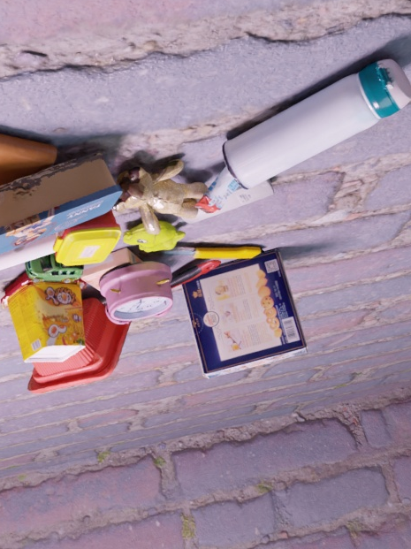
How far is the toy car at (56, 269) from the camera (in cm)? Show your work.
Edges: (25, 268), (83, 268)
Actual span parallel to the image plane ≈ 8.6 cm
Span in the image = 83 - 25 = 58 px
Focal length ≈ 810 px
Depth = focal length * actual span / span in the image = 810 * 8.6 / 58 = 120.1 cm
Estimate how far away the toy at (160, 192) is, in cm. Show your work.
Edges: (121, 186), (207, 186)
Actual span parallel to the image plane ≈ 11.1 cm
Span in the image = 207 - 121 = 86 px
Depth = focal length * actual span / span in the image = 810 * 11.1 / 86 = 104.5 cm
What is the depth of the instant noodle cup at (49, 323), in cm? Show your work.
Edges: (25, 273), (25, 362)
Actual span parallel to the image plane ≈ 13.9 cm
Span in the image = 362 - 273 = 89 px
Depth = focal length * actual span / span in the image = 810 * 13.9 / 89 = 126.5 cm
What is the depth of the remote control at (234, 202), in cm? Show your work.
Edges: (186, 221), (273, 189)
Actual span parallel to the image plane ≈ 13.1 cm
Span in the image = sqrt((273 - 186)^2 + (221 - 189)^2) = 93 px
Depth = focal length * actual span / span in the image = 810 * 13.1 / 93 = 114.1 cm
